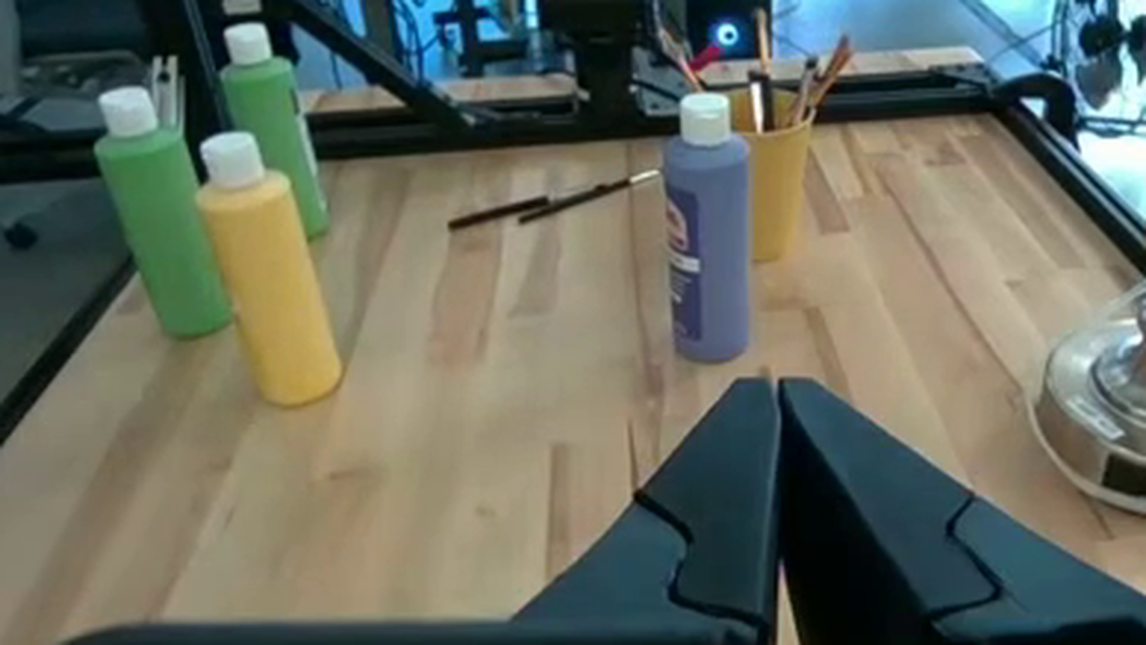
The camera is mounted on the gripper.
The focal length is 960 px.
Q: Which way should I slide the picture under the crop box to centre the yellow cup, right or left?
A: left
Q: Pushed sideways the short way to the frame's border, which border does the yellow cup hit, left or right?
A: right
